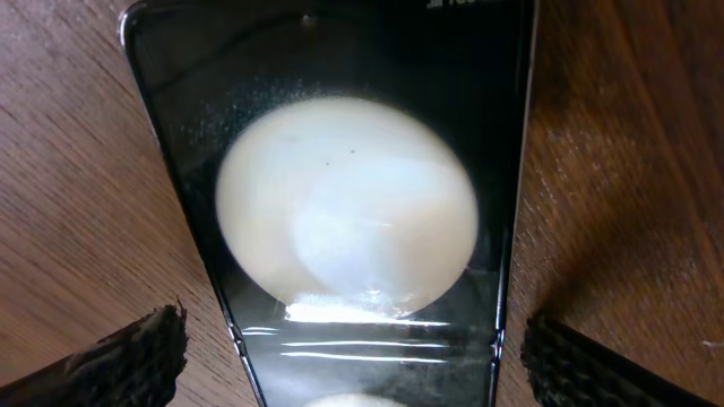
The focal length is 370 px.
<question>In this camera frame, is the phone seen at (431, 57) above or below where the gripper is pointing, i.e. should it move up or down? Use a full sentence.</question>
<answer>For the jaws to point directly at the phone, the camera frame direction is up.</answer>
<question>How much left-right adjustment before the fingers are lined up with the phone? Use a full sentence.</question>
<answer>The left/right gap between the gripper fingers and the phone measures 1.3cm to the right.</answer>
